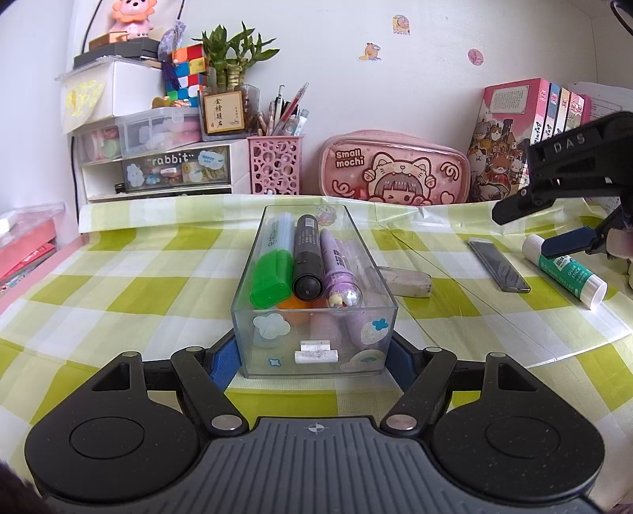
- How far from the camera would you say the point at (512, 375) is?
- 75 mm
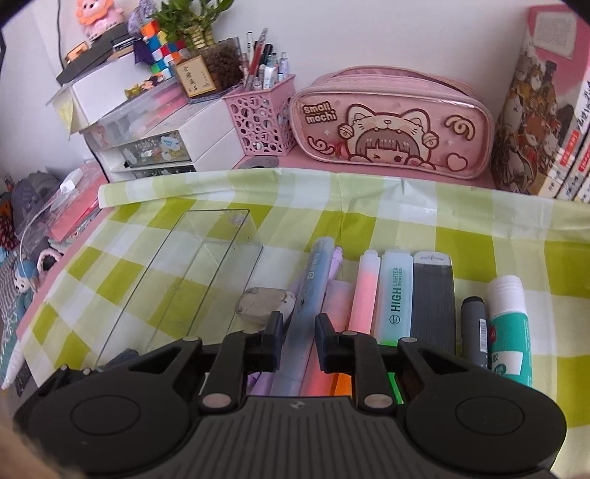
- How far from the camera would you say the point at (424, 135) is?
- 238 mm
